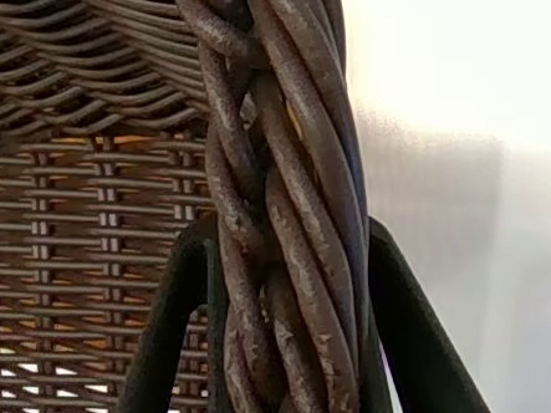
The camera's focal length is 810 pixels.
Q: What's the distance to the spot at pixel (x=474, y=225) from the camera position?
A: Approximately 40.0 centimetres.
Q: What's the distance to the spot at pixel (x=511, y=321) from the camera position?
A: Approximately 39.3 centimetres.
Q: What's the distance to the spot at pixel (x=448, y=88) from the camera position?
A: Approximately 40.4 centimetres.
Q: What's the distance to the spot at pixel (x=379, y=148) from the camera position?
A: Approximately 42.5 centimetres.
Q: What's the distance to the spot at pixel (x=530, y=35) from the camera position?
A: Approximately 38.3 centimetres.
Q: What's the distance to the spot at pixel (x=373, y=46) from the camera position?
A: Approximately 42.5 centimetres.
